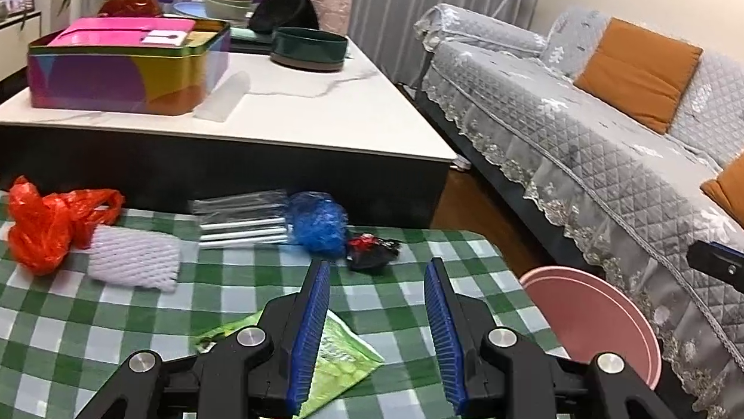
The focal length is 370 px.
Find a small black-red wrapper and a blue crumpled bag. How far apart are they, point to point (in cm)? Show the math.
Small black-red wrapper: pixel (372, 252), depth: about 35.9 cm
Blue crumpled bag: pixel (317, 222), depth: about 35.6 cm
Gap across the image: about 6.1 cm
Depth gap = 35.9 - 35.6 = 0.3 cm
Distance = sqrt(gap across the image^2 + depth gap^2) = sqrt(6.1^2 + 0.3^2) = 6.1 cm
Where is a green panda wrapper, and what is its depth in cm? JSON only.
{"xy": [340, 363], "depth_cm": 25.7}
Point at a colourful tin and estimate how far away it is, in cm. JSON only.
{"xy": [126, 72], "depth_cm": 30.6}
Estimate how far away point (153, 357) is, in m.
0.065
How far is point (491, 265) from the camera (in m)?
0.412
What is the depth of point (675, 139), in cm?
103.6
